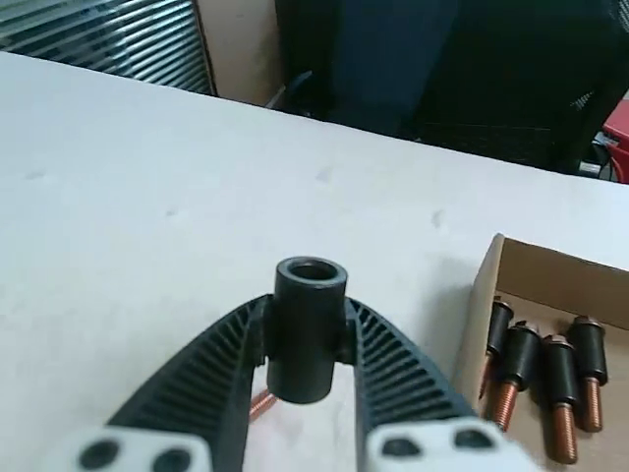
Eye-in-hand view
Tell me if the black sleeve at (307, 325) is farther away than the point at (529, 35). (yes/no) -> No.
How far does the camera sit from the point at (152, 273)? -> 31.5 centimetres.
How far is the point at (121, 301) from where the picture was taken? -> 29.6 centimetres.
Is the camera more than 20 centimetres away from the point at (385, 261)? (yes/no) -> Yes.
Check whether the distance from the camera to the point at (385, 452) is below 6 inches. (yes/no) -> Yes.
